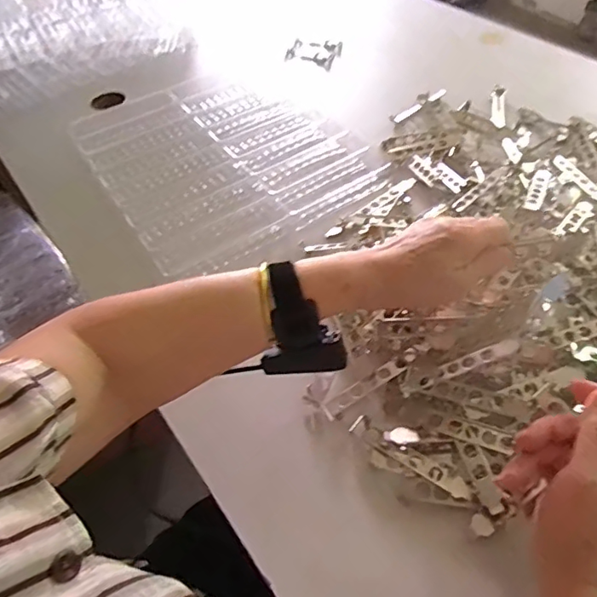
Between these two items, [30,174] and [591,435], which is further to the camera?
[30,174]

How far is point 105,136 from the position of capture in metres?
0.831

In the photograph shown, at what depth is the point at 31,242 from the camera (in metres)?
1.048

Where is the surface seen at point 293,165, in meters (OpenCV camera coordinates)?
(-0.003, -0.194, 0.747)

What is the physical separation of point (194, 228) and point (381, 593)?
0.466m

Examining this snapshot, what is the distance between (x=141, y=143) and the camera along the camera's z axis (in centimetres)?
81.5

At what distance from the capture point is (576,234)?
53.6 centimetres

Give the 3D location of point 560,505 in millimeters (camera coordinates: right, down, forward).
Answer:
(173, 135, 326)

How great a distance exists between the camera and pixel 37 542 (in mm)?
270

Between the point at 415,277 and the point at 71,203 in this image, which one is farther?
the point at 71,203

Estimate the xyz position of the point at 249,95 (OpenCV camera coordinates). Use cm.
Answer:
(-7.9, -35.1, 89.3)

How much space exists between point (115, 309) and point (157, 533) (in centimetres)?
20.2

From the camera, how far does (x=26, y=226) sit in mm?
1100

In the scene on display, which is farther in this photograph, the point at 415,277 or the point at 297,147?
the point at 297,147

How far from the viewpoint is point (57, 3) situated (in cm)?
93.3

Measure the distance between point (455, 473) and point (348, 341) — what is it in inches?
6.48

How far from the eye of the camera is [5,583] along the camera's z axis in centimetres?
25.2

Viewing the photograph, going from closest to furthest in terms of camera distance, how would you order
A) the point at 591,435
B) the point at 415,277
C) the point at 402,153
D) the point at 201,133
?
1. the point at 591,435
2. the point at 415,277
3. the point at 402,153
4. the point at 201,133

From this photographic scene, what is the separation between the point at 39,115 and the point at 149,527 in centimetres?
75.9

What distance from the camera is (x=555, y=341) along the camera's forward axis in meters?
0.479

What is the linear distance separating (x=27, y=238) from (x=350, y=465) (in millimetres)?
839

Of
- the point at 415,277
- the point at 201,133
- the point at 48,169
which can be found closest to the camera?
the point at 415,277

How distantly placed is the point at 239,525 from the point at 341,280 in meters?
0.225
